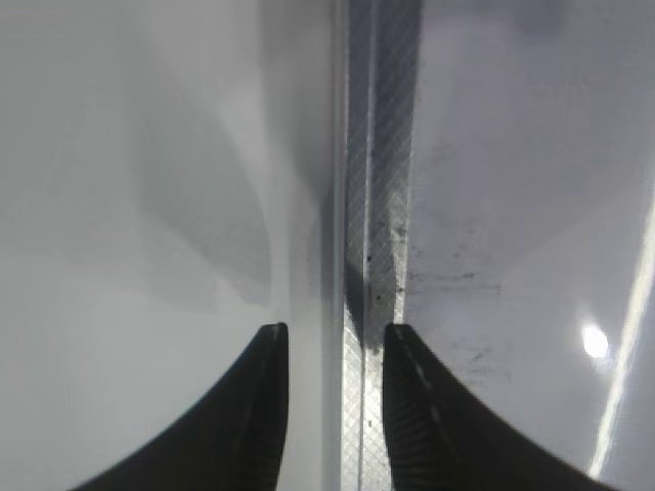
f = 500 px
Operator: please estimate depth for the point at (351, 466)
Roughly is fine.
Robot: Estimated at 0.15 m.
Operator: How far away from the viewer does the point at (460, 265) sit? Roughly is fine.
Robot: The point at (460, 265) sits about 0.13 m away.
Operator: what is distance of the point at (66, 71) to the camera
Roughly is fine.
Robot: 0.11 m.
Operator: The point at (583, 275) to the point at (66, 71), how far? Roughly is fine.
Robot: Best guess: 0.14 m.
Operator: Say how far the point at (631, 35) is from the point at (460, 265). Roughly is fine.
Robot: Estimated: 0.07 m.
Operator: Range to the point at (631, 35)? Roughly is fine.
Robot: It's roughly 0.12 m from the lens.
